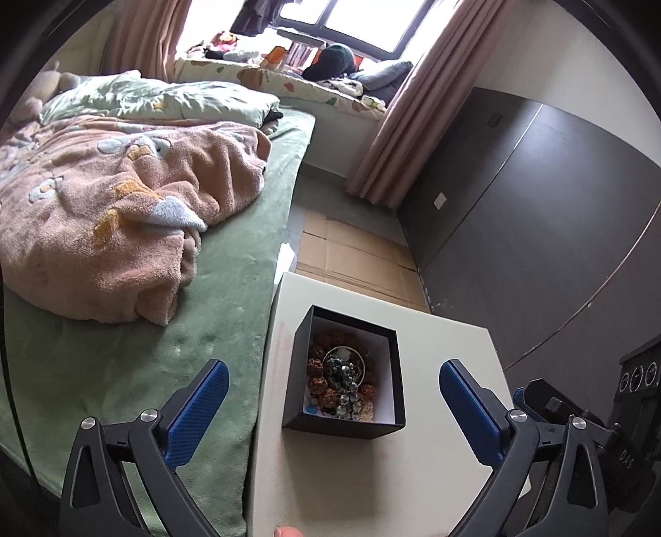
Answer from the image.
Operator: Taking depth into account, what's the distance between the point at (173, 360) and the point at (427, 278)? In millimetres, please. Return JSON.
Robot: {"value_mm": 1264}
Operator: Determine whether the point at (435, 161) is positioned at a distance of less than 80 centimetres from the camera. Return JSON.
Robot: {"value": false}
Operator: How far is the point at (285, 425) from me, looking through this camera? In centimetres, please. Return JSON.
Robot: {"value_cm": 20.6}
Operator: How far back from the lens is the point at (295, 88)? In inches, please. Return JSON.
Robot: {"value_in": 47.5}
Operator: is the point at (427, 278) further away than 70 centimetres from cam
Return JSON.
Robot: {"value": true}
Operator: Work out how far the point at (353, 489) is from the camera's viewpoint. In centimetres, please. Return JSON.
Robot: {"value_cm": 19.1}
